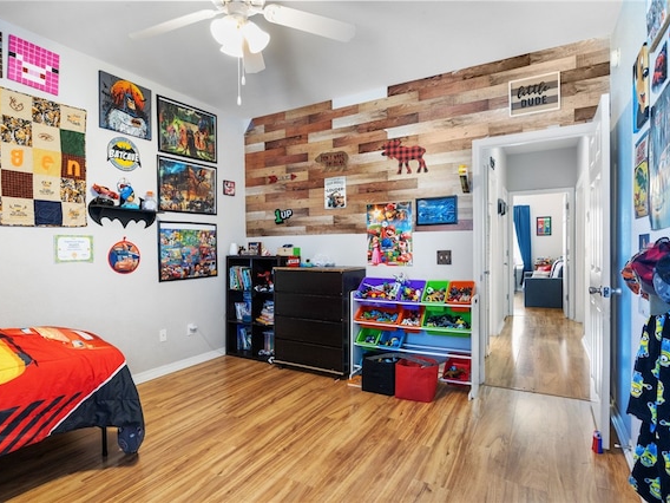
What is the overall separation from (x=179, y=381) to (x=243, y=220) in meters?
1.97

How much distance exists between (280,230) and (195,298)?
1.17 metres

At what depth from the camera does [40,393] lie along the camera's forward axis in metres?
1.77

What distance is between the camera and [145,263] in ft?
11.4

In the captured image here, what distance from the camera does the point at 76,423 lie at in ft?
6.29

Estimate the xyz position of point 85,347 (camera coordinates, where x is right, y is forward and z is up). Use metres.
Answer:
(-1.38, 2.09, -0.53)

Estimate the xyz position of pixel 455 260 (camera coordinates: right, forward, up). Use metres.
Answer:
(1.06, 3.42, -0.08)

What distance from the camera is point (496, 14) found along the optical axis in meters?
2.62

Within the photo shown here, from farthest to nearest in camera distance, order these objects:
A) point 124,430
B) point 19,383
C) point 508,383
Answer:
point 508,383
point 124,430
point 19,383

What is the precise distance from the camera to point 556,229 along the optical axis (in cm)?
963

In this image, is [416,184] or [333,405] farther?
[416,184]

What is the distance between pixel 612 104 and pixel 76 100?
397cm

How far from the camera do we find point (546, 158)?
242 inches

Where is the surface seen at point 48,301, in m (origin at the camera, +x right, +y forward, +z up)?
(-2.13, 2.80, -0.37)

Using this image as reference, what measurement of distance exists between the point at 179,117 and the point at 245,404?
9.11 feet

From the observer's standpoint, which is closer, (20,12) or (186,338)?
(20,12)

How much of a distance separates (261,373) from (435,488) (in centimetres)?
209

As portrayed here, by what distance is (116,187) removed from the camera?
10.6ft

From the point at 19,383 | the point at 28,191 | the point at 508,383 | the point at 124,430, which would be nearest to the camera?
the point at 19,383

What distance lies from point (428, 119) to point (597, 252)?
1.76m

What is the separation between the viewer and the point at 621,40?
251cm

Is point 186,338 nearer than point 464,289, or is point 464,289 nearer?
point 464,289

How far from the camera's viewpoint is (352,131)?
154 inches
